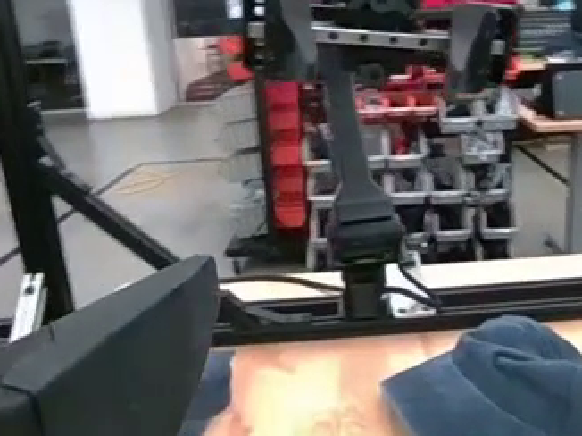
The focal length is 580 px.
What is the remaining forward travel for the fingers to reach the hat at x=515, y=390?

31.5 centimeters

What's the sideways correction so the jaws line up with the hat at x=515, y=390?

11.6 centimeters right

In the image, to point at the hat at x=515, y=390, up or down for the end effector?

down

